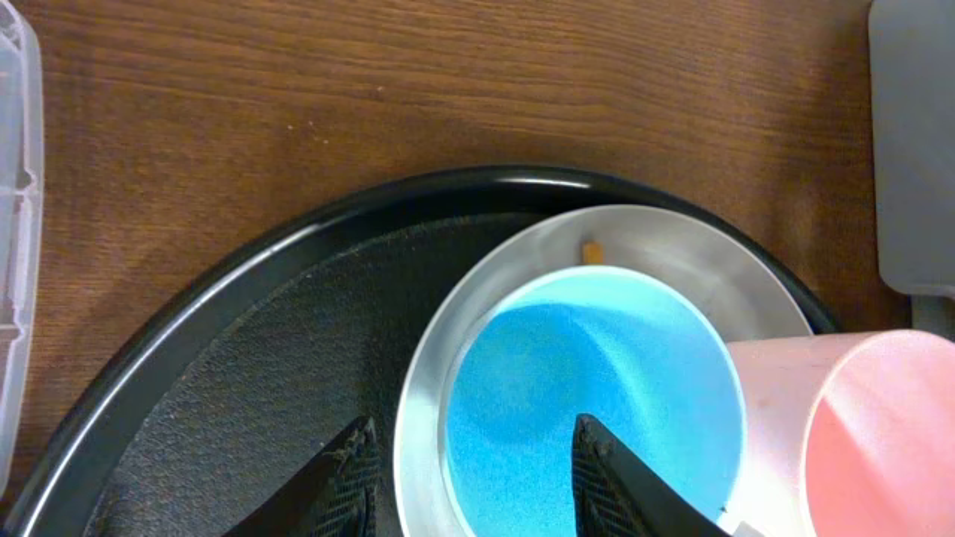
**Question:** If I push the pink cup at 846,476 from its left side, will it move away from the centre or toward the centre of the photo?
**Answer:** away from the centre

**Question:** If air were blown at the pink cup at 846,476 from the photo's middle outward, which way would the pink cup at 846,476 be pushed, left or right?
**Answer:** right

